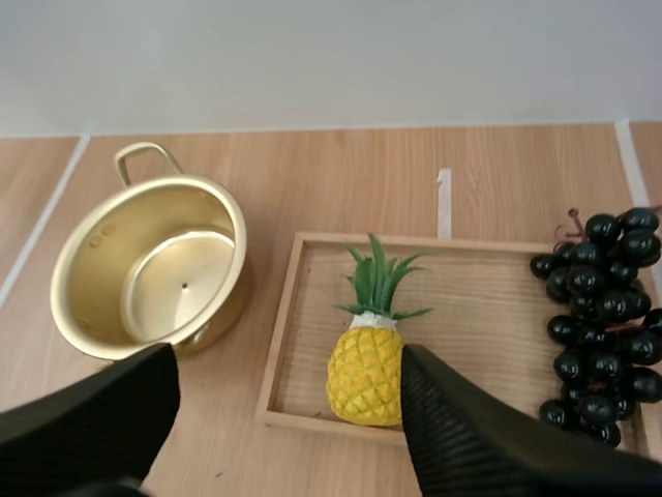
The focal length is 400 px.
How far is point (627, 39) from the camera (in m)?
0.315
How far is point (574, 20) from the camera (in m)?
0.307
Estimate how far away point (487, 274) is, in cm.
32.6
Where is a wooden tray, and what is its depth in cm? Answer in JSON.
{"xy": [486, 326], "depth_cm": 30.7}
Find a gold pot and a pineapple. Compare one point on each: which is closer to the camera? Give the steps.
Gold pot: pixel (150, 264), depth ≈ 39.1 cm
Pineapple: pixel (366, 357), depth ≈ 25.6 cm
Comparison: 25.6 < 39.1
Answer: pineapple
